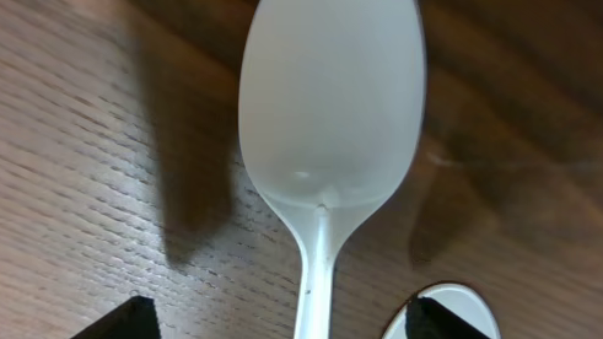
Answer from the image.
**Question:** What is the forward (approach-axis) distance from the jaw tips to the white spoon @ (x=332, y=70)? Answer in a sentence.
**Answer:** Along the gripper's pointing direction, the white spoon @ (x=332, y=70) lies ahead of the fingertips by 13 millimeters.

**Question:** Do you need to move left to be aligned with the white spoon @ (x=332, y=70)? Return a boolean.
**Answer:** false

